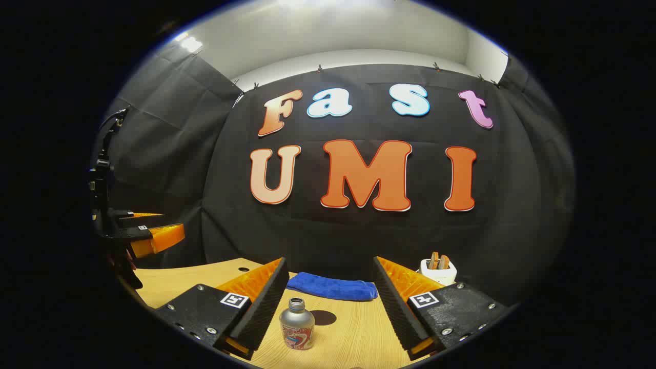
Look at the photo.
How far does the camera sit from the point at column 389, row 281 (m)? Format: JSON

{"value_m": 0.097}

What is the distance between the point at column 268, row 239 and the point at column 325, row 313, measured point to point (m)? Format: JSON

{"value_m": 0.407}

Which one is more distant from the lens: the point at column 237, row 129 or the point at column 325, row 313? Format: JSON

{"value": "point at column 237, row 129"}

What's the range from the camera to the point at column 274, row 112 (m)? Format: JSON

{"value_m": 0.720}

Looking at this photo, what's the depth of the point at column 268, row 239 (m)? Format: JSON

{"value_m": 0.626}

